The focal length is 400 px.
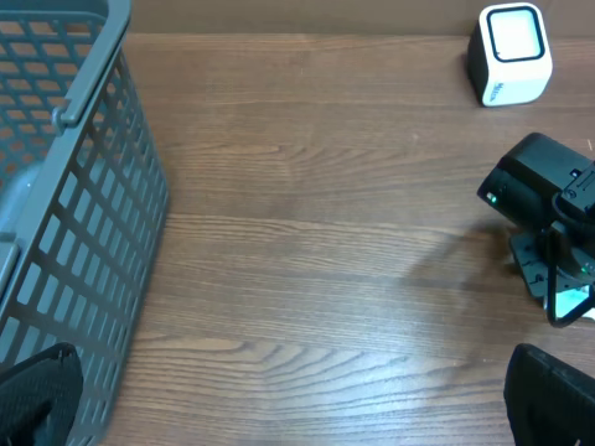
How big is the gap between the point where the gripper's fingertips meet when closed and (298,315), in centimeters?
38.8

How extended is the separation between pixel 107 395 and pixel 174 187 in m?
0.283

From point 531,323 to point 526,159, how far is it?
0.785 feet

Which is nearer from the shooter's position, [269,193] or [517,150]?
[517,150]

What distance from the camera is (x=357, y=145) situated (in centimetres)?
58.7

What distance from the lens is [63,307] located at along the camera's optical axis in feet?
0.978

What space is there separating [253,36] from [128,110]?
41.3 cm

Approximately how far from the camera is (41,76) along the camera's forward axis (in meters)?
0.432

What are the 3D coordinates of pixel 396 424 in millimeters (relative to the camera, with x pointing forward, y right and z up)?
(419, 102, -210)

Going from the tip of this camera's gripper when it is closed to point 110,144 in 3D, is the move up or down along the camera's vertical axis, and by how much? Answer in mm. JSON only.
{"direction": "up", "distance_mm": 102}

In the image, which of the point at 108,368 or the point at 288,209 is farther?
the point at 288,209

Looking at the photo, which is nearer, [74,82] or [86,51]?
[74,82]

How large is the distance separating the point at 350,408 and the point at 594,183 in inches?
12.06

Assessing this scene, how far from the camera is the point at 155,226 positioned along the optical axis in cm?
47.5

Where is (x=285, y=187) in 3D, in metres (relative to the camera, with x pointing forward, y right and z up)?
(0.559, -0.017, 0.049)

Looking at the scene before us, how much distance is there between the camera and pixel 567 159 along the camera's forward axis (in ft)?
1.005

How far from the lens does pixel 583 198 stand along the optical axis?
288mm

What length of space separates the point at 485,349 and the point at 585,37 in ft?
1.852

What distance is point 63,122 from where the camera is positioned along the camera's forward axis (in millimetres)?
274

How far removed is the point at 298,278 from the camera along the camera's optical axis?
0.497 metres

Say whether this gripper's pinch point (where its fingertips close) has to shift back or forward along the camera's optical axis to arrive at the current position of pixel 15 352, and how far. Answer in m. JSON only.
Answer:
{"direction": "forward", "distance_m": 0.145}

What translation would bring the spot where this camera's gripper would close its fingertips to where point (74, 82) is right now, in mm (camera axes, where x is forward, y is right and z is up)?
(194, -160, 137)

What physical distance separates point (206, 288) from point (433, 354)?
0.275m

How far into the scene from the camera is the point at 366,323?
468 millimetres

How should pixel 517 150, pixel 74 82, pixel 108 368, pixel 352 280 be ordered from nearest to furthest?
1. pixel 74 82
2. pixel 517 150
3. pixel 108 368
4. pixel 352 280

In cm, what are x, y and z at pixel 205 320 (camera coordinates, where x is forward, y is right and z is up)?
(47.6, -11.0, -11.6)

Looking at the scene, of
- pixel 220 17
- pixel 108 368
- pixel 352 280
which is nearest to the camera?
pixel 108 368
